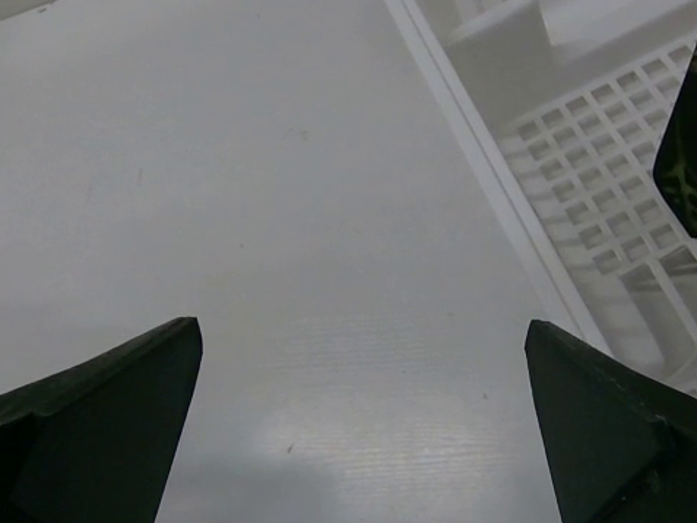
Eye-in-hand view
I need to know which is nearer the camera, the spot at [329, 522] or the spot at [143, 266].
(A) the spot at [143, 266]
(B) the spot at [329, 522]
B
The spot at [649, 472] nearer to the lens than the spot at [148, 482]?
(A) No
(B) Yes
B
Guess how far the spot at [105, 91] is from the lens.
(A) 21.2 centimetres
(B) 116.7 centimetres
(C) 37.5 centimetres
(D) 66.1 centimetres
D
